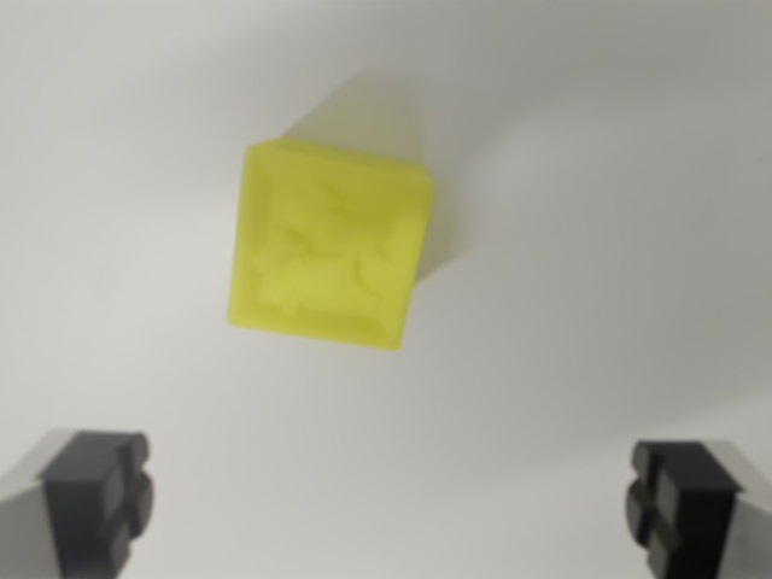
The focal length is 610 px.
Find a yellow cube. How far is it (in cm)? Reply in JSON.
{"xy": [333, 217], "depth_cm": 17.5}
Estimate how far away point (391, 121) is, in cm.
21.6
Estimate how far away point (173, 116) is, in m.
0.214
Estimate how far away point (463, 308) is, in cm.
23.8
